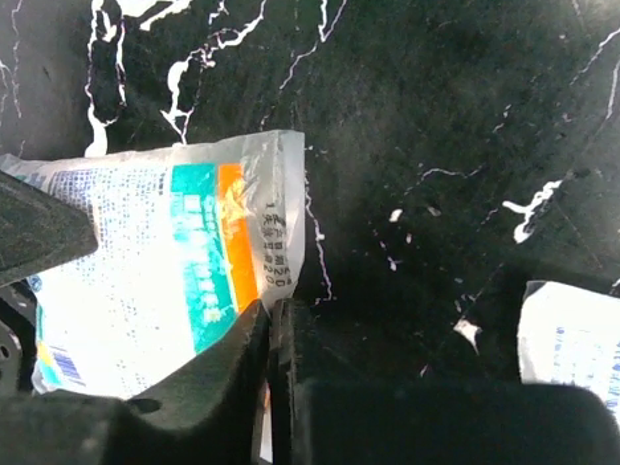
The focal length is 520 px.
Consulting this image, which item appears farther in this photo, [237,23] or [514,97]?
[237,23]

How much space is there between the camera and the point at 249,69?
0.455 ft

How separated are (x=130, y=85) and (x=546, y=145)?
118 mm

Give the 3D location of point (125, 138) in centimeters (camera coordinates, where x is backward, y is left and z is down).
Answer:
(-16.6, 5.9, -3.0)

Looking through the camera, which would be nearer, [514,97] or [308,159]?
[514,97]

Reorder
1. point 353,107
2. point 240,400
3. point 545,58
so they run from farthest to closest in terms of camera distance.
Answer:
1. point 353,107
2. point 545,58
3. point 240,400

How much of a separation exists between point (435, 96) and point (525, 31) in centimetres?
2.2

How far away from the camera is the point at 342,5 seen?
12.3cm

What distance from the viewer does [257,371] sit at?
11.6 centimetres

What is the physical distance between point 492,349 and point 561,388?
3.97 inches

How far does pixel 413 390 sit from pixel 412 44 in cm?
10.1

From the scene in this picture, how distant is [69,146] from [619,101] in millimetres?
163

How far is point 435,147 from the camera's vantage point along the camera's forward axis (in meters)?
0.122

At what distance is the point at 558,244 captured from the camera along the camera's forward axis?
0.379 feet

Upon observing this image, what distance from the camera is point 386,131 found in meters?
0.127

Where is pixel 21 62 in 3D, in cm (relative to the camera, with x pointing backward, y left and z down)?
(-17.8, 9.9, -5.8)

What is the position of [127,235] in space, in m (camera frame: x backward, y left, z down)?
(-0.148, 0.052, 0.001)

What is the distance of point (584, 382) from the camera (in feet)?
0.344

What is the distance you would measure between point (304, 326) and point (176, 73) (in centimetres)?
8.3

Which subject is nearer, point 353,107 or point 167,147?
point 353,107

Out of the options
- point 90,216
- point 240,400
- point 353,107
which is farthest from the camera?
point 90,216

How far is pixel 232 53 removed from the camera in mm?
140

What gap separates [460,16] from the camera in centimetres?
11.2
